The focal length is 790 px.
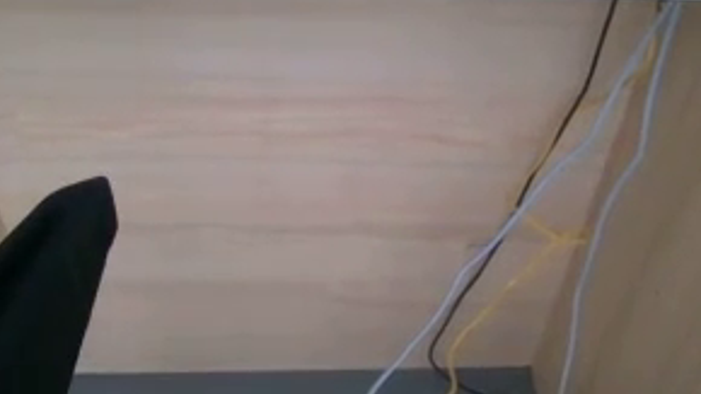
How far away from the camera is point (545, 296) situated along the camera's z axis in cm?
111.0

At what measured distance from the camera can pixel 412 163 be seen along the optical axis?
949 millimetres

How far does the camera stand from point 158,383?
1.170 metres

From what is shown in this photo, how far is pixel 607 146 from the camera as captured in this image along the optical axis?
2.991 feet

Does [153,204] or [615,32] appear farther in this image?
[153,204]

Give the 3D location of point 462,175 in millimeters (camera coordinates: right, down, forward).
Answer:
(133, -24, 961)

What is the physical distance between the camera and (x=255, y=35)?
0.828 m

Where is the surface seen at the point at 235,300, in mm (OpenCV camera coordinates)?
(-162, 148, 1109)

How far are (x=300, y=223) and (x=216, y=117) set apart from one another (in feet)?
0.628

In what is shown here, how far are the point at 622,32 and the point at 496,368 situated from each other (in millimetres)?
595

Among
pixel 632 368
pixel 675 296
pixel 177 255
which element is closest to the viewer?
pixel 675 296

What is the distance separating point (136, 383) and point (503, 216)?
59.0 centimetres

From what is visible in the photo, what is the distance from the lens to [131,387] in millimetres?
1161

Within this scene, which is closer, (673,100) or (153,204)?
(673,100)

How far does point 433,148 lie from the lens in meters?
0.935

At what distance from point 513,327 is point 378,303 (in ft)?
0.679

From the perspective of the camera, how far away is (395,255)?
3.464 feet

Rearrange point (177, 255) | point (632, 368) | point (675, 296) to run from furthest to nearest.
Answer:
point (177, 255) > point (632, 368) > point (675, 296)

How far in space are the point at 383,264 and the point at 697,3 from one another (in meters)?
0.503

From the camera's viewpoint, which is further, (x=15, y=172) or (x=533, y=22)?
(x=15, y=172)

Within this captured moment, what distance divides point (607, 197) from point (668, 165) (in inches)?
5.78

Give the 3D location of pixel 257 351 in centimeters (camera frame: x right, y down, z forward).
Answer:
(-14.2, 23.5, 118.8)

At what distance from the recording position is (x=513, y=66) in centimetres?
86.0
